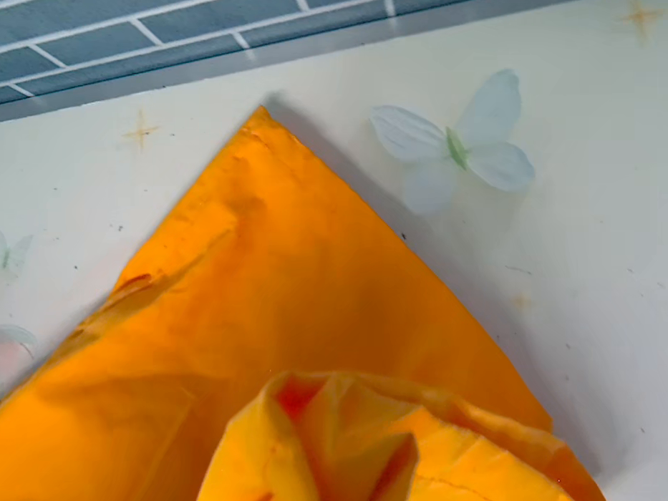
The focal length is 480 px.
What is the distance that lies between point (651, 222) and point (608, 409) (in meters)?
0.112

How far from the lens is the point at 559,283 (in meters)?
0.309

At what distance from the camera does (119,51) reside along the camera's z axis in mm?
397

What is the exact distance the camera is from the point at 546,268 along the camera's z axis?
1.023ft

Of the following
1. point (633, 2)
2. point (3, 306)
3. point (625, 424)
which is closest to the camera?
point (625, 424)

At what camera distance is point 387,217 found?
34.2cm

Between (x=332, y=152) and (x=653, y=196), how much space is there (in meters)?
0.215

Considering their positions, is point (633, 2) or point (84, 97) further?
point (84, 97)

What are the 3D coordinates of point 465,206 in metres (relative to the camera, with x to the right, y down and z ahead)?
(0.091, -0.029, 0.330)

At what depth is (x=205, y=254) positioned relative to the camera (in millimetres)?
351

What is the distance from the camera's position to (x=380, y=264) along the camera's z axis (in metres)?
0.330

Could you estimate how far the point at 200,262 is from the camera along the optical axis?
0.351m

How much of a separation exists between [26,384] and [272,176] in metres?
0.218

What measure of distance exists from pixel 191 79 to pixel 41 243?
0.179m

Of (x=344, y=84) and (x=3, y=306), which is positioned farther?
(x=3, y=306)

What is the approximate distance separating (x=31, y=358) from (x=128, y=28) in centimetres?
25.4

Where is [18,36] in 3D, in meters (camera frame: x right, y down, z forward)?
(-0.244, -0.156, 0.372)

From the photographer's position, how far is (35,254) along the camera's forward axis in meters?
0.410

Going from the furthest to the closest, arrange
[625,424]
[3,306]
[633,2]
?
[3,306] > [633,2] > [625,424]

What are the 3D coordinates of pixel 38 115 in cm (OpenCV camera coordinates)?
(-26.2, -11.3, 43.1)

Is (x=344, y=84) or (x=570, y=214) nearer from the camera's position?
(x=570, y=214)

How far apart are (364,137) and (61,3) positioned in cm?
23.5

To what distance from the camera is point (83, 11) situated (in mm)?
349
